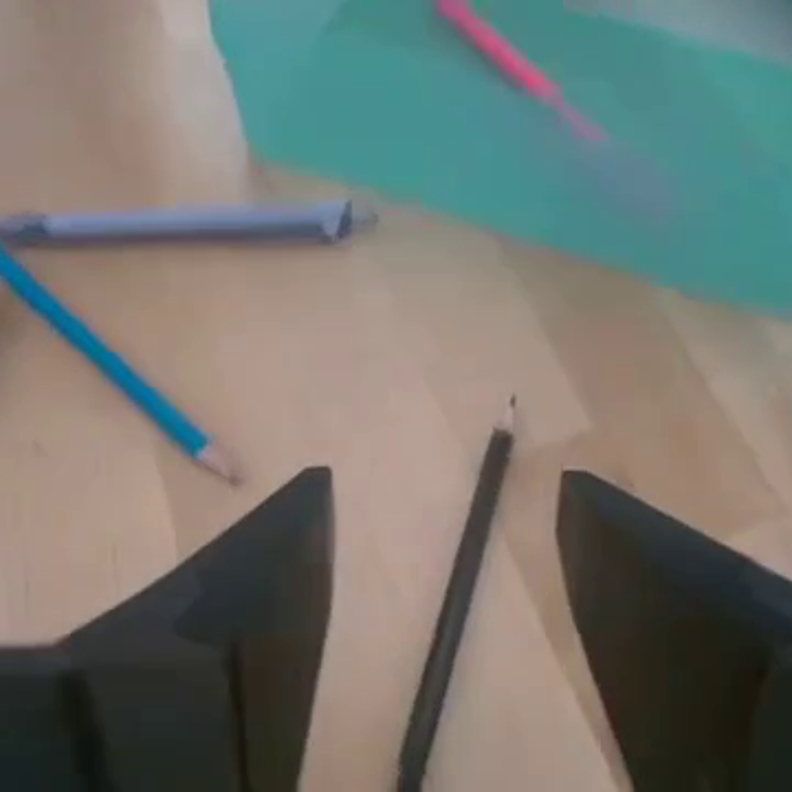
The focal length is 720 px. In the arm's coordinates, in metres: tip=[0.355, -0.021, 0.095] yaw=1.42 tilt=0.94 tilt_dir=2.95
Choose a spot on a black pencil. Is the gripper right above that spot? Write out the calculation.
Black pencil: pixel (458, 595)
Where the gripper would land: (404, 670)
Gap right in the picture ≈ 0.015 m
Gap up in the picture ≈ 0.020 m
Picture right, in the arm's axes = (cos(yaw), sin(yaw)) = (cos(1.42), sin(1.42)) = (0.150, 0.989)
Picture up, in the arm's axes = (-sin(yaw), cos(yaw)) = (-0.989, 0.150)
Move = gap right * picture right + gap up * picture up = 0.015 * (0.150, 0.989) + 0.020 * (-0.989, 0.150) = (-0.018, 0.018) m
Goal = tip + move = (0.355, -0.021) + (-0.018, 0.018) = (0.337, -0.003) m
Distance to move = sqrt((-0.018)^2 + 0.018^2) = 0.025 m
Lined up (within 0.02 m)? 0.025 >= 0.02, so no
